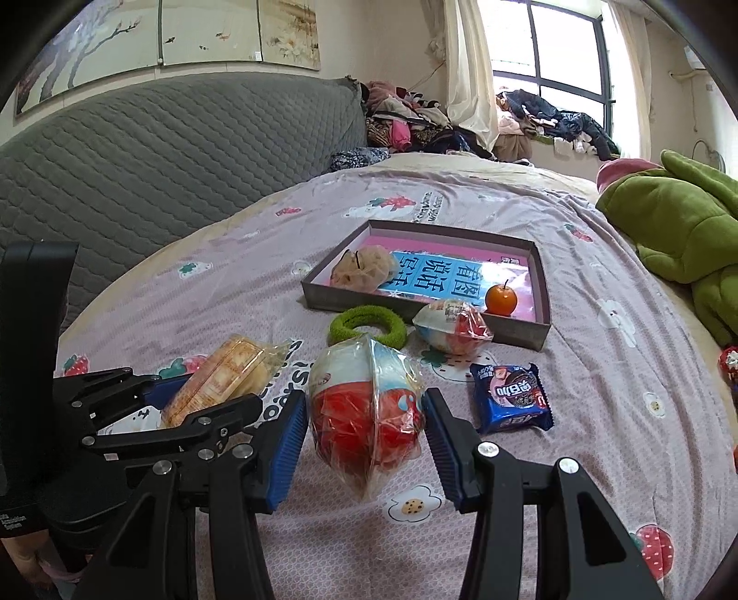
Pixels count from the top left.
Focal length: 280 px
From the look of it, the point at column 557, row 513 is 1.9 in from the camera.
In this image, the depth of the point at column 390, row 503 is roughly 5.8 in.
Between the point at column 465, row 422 and the point at column 358, row 284, the one lying at greater depth is the point at column 358, row 284.
In camera coordinates, the point at column 488, row 112 has a depth of 68.4 in.
From the lens, the point at column 512, row 111 is about 72.8 in away.
Looking through the camera, the point at column 460, row 154 is about 61.3 in away.
From the point at column 512, row 111 to the point at column 390, row 503 it is 119.7 in.
